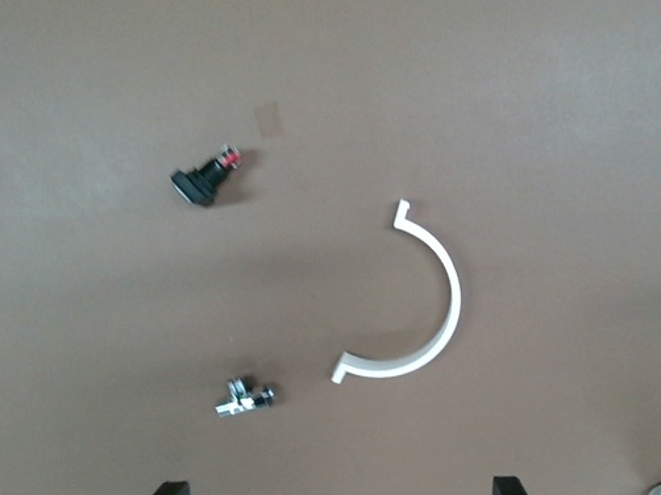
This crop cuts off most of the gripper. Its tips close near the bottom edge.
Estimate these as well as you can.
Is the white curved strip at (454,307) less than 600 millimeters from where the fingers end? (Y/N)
Y
